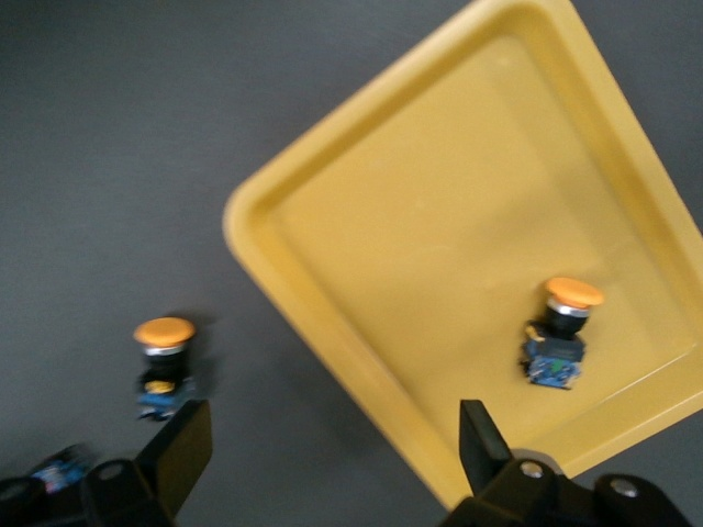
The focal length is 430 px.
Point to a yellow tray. <331, 331>
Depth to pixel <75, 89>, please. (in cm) about 30.6 cm
